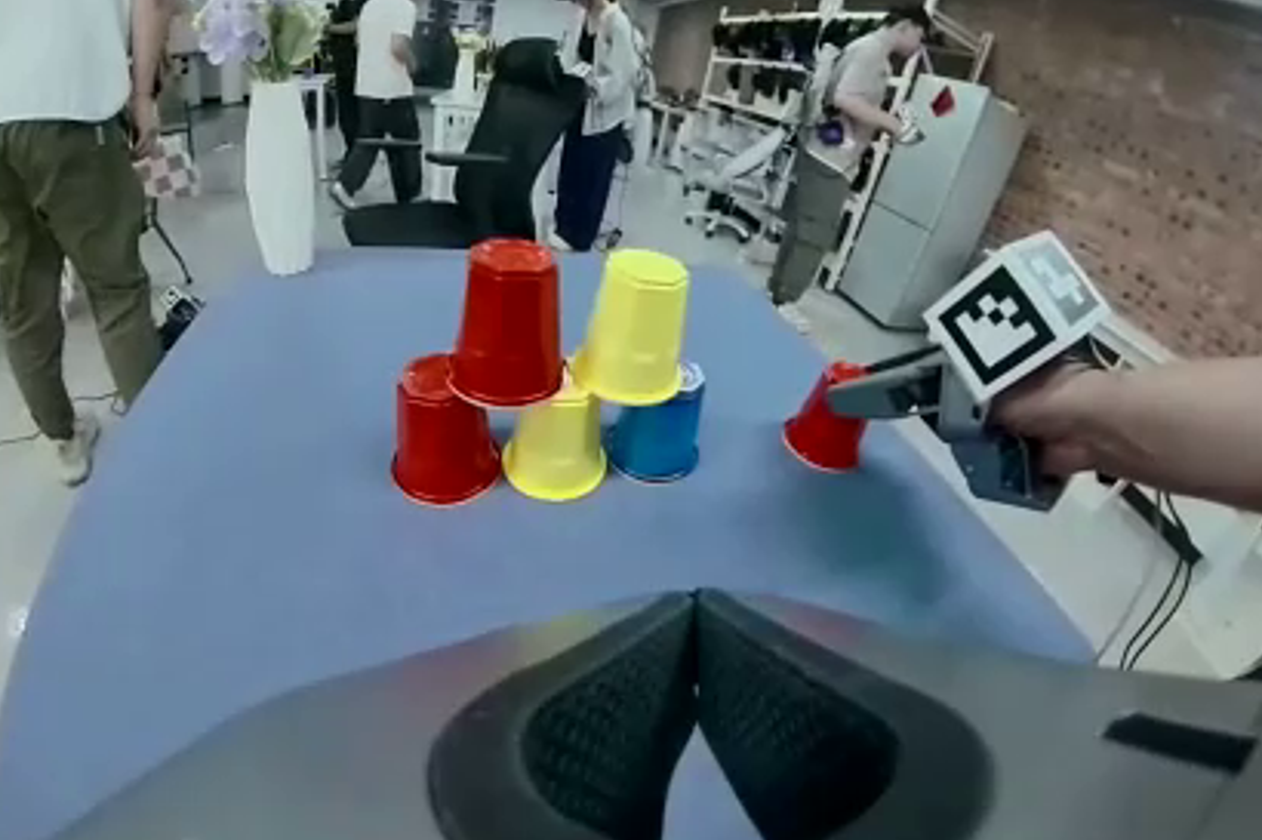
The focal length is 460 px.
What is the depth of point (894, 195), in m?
2.630
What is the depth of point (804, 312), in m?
2.714
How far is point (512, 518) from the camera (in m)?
0.279
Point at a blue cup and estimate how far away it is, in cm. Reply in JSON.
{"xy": [654, 438], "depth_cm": 32.4}
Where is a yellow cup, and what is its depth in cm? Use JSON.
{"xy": [626, 364], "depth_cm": 27.4}
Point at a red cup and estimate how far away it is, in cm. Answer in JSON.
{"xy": [509, 324], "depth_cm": 23.2}
